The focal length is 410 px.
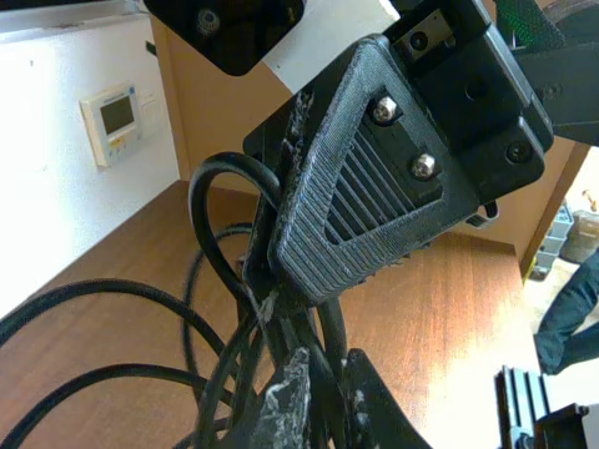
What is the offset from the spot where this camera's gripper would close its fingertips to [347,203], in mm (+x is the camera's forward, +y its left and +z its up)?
(7, -5, 39)

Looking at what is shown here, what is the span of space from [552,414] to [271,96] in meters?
0.717

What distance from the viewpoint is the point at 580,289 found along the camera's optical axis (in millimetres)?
1429

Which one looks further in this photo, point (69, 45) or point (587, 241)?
point (587, 241)

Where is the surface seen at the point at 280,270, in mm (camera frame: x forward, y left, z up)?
(86, 4, -10)

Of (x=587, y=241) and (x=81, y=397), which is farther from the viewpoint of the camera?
(x=587, y=241)

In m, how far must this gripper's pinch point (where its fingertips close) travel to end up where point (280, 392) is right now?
0.027

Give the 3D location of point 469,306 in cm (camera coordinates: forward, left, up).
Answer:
(67.9, -29.6, -14.2)

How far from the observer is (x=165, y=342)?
2.016 ft

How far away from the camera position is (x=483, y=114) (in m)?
0.123

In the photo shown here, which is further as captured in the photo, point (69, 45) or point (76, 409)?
point (69, 45)

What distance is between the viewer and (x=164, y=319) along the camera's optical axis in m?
0.652

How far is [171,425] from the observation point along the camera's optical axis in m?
0.508

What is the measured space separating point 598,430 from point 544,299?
1781 mm

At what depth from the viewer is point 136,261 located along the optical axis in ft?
2.531

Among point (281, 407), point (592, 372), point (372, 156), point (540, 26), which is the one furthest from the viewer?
point (592, 372)

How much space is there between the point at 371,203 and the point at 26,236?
714mm

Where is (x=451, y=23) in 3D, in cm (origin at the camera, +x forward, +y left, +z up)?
(11.9, -4.6, 6.1)

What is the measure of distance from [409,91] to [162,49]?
0.862 meters

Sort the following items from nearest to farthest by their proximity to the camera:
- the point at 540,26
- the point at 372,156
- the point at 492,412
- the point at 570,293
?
the point at 372,156, the point at 540,26, the point at 492,412, the point at 570,293

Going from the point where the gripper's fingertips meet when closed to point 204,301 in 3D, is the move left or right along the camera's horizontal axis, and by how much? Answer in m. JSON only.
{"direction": "left", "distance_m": 0.163}

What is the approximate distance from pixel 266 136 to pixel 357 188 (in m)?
0.037

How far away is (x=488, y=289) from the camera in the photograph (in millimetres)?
716

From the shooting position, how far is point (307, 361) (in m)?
0.085

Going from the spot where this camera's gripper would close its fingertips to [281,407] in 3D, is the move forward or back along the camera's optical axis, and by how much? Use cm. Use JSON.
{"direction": "back", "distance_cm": 2.9}

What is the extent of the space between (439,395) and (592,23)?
1.656ft

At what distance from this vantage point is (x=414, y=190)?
120mm
